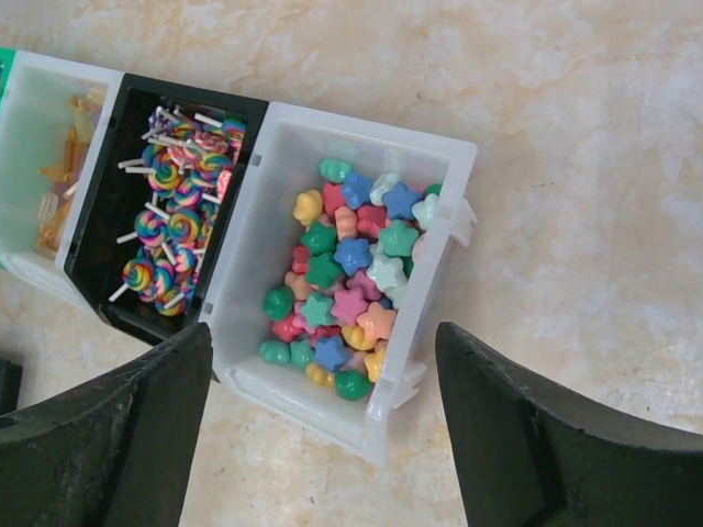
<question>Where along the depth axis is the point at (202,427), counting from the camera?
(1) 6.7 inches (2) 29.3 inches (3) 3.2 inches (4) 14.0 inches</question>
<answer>4</answer>
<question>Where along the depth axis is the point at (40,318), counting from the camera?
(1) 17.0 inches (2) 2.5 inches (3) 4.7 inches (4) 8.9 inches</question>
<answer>1</answer>
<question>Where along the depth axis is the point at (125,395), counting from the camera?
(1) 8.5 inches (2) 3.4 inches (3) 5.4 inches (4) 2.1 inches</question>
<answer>2</answer>
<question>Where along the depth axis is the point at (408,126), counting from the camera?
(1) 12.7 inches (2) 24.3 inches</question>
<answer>1</answer>
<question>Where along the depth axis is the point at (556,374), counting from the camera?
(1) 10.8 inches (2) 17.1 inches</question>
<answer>1</answer>
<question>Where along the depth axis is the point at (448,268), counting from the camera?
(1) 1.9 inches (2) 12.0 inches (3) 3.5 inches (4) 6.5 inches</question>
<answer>2</answer>
